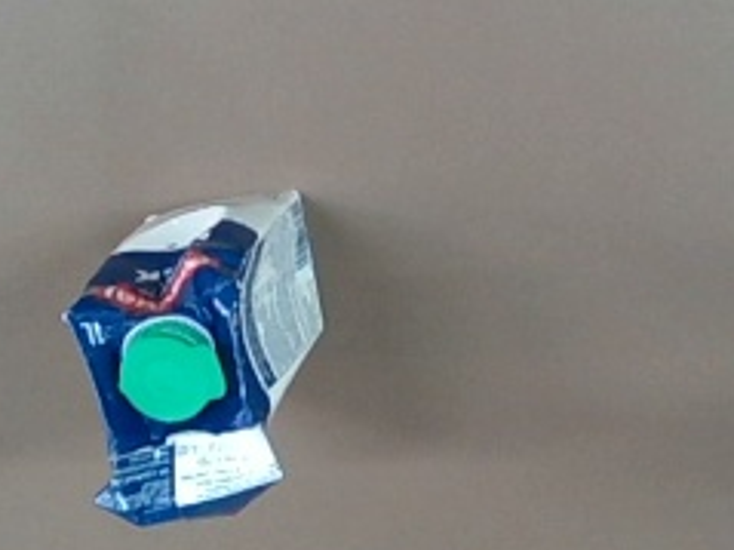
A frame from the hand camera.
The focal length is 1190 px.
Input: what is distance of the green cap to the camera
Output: 15.0 in.
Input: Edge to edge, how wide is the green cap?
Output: 1.3 in.
